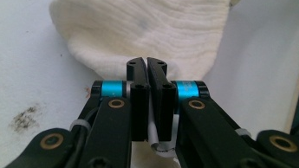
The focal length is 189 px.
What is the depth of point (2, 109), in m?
0.161
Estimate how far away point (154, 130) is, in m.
0.081
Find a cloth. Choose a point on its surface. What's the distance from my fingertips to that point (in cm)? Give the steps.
Where the fingertips would meet: pixel (142, 77), depth ≈ 11.4 cm
Cloth: pixel (146, 16), depth ≈ 16.9 cm
Ahead = object depth − fingertip depth = 16.9 − 11.4 = 5.5 cm
Right of the fingertips ≈ 0.9 cm
Down from the fingertips ≈ -5.1 cm
Distance = √(ahead² + right² + down²) = √(5.5² + 0.9² + (-5.1)²) = 7.6 cm
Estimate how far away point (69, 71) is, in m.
0.184
